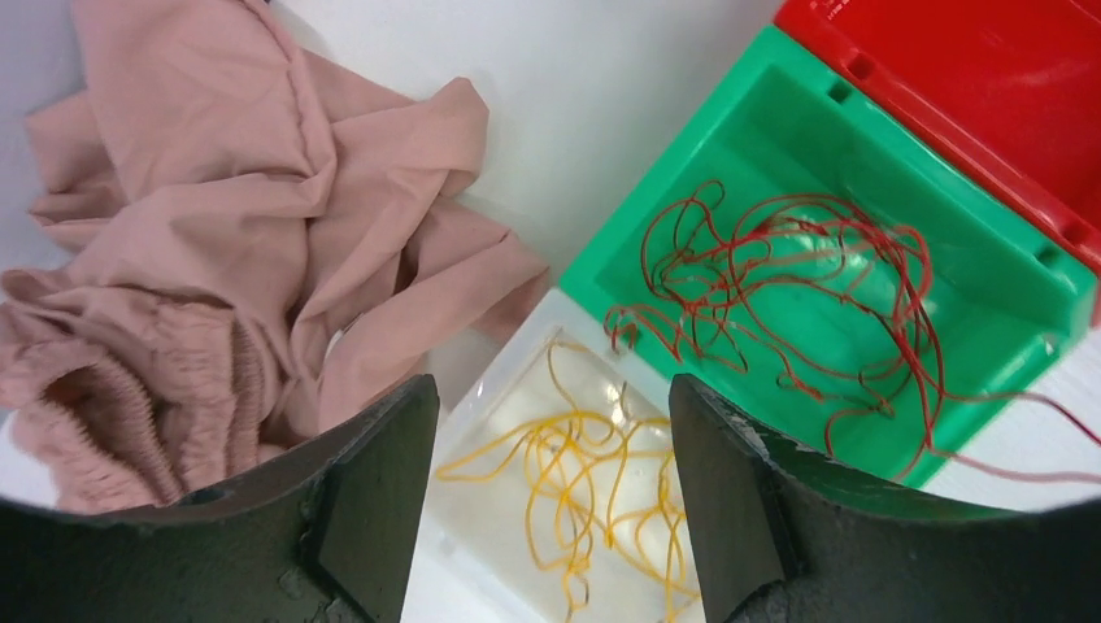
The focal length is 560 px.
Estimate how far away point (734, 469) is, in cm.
9.3
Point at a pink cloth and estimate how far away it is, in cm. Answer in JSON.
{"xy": [253, 178], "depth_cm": 25.1}
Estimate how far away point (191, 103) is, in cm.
27.8
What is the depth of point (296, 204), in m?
0.255
